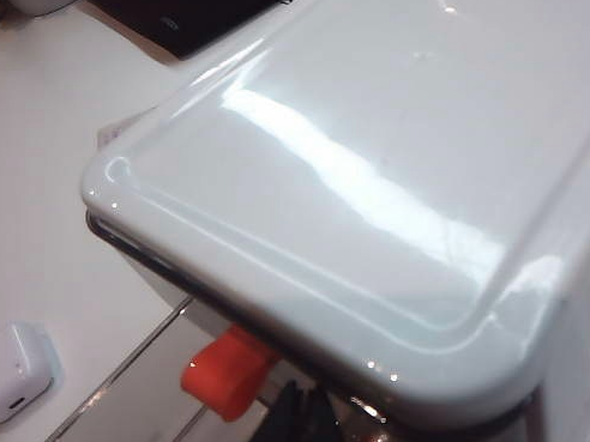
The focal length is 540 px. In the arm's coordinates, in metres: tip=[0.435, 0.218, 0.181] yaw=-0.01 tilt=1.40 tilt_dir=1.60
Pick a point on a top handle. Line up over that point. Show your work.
Top handle: pixel (226, 368)
Going straight down, the gripper lands at: (307, 405)
Offset right in the picture ~ -0.023 m
Offset up in the picture ~ 0.017 m
Picture right, in the arm's axes = (cos(yaw), sin(yaw)) = (cos(-0.01), sin(-0.01)) = (1.000, -0.010)
Picture up, in the arm's axes = (-sin(yaw), cos(yaw)) = (0.010, 1.000)
Move = offset right * picture right + offset up * picture up = -0.023 * (1.000, -0.010) + 0.017 * (0.010, 1.000) = (-0.023, 0.017) m
New position = tip + move = (0.435, 0.218) + (-0.023, 0.017) = (0.412, 0.235) m
Distance to move = sqrt((-0.023)**2 + 0.017**2) = 0.029 m
Lined up already (within 0.02 m)? 0.029 >= 0.02, so no
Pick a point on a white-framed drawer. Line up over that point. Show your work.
White-framed drawer: pixel (447, 147)
Going straight down, the gripper lands at: (307, 405)
Offset right in the picture ~ 0.032 m
Offset up in the picture ~ 0.049 m
Picture right, in the arm's axes = (cos(yaw), sin(yaw)) = (cos(-0.01), sin(-0.01)) = (1.000, -0.010)
Picture up, in the arm's axes = (-sin(yaw), cos(yaw)) = (0.010, 1.000)
Move = offset right * picture right + offset up * picture up = 0.032 * (1.000, -0.010) + 0.049 * (0.010, 1.000) = (0.032, 0.049) m
New position = tip + move = (0.435, 0.218) + (0.032, 0.049) = (0.467, 0.267) m
Distance to move = sqrt(0.032**2 + 0.049**2) = 0.059 m
Lined up already (within 0.02 m)? 0.059 >= 0.02, so no
